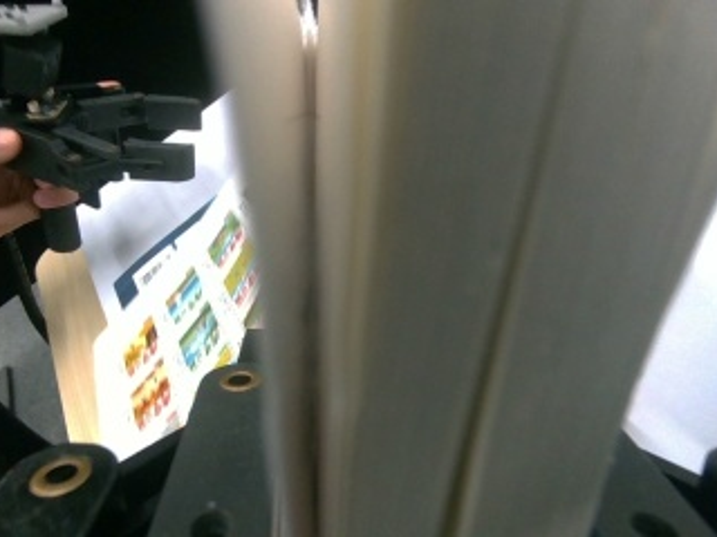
**Range to the point at (704, 350) (centimeters)? Answer in a sentence.**
The point at (704, 350) lies at roughly 21.4 cm from the camera.

**Assess if the point at (95, 479) is at a larger distance from the camera than the point at (25, 388).**
No.

**Calculate the distance from the point at (95, 479) to the point at (704, 350). Give it in centimeters. Answer in a sentence.**
The distance of the point at (95, 479) from the point at (704, 350) is about 23.5 cm.

**Tell me how far into the scene the point at (7, 97) sits, measured from the camera. Give it in centimeters. Answer in a sentence.**
The estimated depth of the point at (7, 97) from the camera is 27.4 cm.

**Work out whether the point at (157, 184) or the point at (21, 39) is the more distant one. Answer in a sentence.**
Between the point at (157, 184) and the point at (21, 39), the greater distance from the camera belongs to the point at (157, 184).

**For this image, determine the depth of the point at (88, 218). Give it in centimeters. Answer in a sentence.**
Judging by eye, the point at (88, 218) is 44.2 cm from the camera.

